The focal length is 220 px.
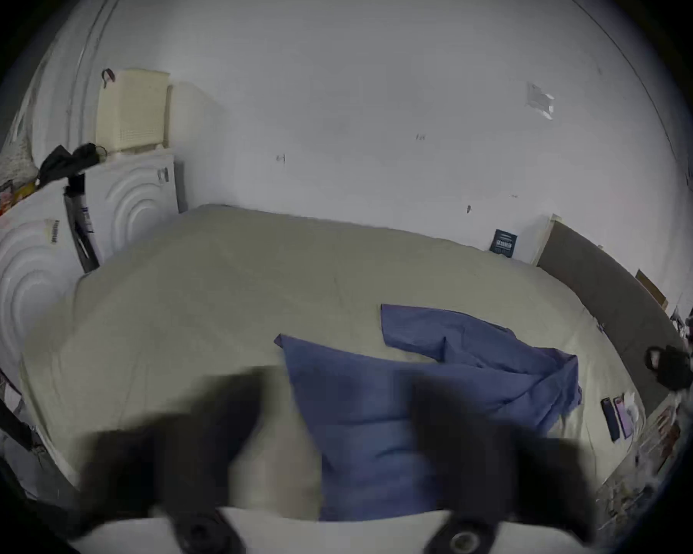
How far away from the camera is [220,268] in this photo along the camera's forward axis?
19.98 inches

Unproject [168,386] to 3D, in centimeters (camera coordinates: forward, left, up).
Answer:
(22.9, 27.0, -16.8)

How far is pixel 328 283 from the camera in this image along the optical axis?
531 mm

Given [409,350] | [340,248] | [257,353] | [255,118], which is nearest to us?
[257,353]

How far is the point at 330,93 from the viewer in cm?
75.0

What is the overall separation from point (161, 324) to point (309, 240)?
0.530 m

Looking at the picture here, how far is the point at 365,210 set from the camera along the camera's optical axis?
1034 mm

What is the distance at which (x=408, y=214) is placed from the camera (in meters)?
1.029

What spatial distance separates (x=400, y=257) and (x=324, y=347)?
1.587 feet

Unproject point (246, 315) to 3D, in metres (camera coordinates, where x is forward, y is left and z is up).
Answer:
(0.391, 0.194, -0.074)

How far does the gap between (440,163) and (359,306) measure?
0.848 m

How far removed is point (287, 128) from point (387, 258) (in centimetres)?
76.4

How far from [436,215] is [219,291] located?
1.005m

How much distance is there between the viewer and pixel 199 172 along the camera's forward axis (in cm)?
94.8

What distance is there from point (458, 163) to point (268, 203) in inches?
38.52

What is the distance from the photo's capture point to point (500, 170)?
0.860 m

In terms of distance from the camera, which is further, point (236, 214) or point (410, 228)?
point (410, 228)

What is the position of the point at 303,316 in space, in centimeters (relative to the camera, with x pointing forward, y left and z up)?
(41.7, 8.4, -7.8)

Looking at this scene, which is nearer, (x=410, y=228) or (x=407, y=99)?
(x=407, y=99)

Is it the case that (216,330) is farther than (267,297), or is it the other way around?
(267,297)

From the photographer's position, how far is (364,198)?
1004 mm

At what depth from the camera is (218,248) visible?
23.44 inches

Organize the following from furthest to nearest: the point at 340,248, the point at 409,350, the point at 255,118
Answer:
the point at 255,118 > the point at 340,248 > the point at 409,350
